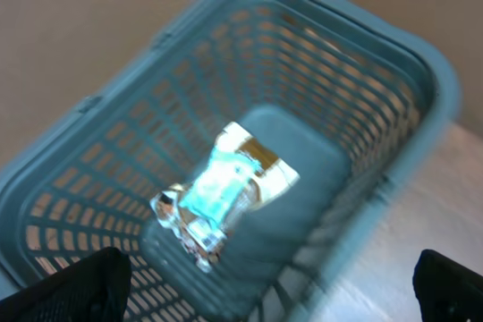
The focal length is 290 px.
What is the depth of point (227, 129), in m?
0.53
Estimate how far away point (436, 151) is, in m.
0.56
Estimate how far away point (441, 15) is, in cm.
44.9
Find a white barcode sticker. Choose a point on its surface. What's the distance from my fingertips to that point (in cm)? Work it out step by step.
Where the fingertips would meet: pixel (261, 264), depth ≈ 9.5 cm
White barcode sticker: pixel (207, 236), depth ≈ 45.6 cm
Forward = object depth − fingertip depth = 45.6 − 9.5 = 36.1 cm
Right of the fingertips ≈ -9.0 cm
Down from the fingertips ≈ 8.4 cm
Straight-line distance = √(forward² + right² + down²) = √(36.1² + (-9.0)² + 8.4²) = 38.1 cm
